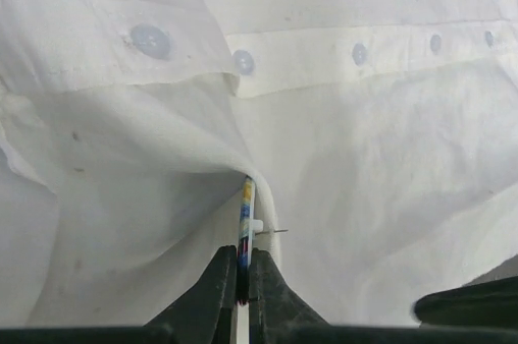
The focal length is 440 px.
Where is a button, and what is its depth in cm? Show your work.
Location: (150, 39)
Endpoints: (129, 34), (171, 47)
Size in the image = sqrt((171 - 129)**2 + (47 - 34)**2) = 44 px
Actual size ~ 1.4 cm
Depth = focal length * actual size / size in the image = 440 * 1.4 / 44 = 14.0 cm
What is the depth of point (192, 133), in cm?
14.7
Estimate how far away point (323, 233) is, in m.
0.248
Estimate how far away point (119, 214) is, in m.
0.159
